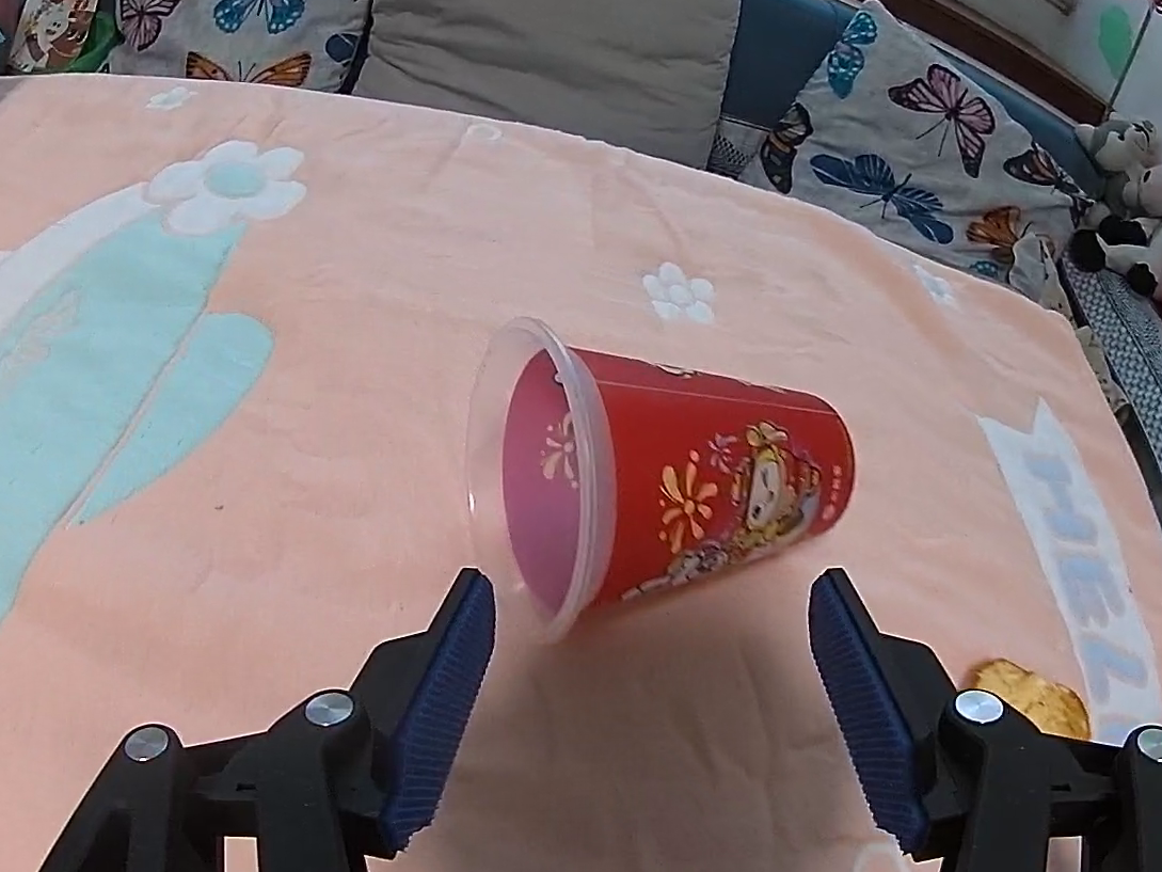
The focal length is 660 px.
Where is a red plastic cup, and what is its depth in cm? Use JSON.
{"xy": [622, 477], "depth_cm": 15.6}
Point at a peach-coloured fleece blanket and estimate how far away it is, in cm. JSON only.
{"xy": [154, 462], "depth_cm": 18.9}
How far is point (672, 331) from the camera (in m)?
0.311
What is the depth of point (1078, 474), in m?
0.348
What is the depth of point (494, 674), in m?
0.186
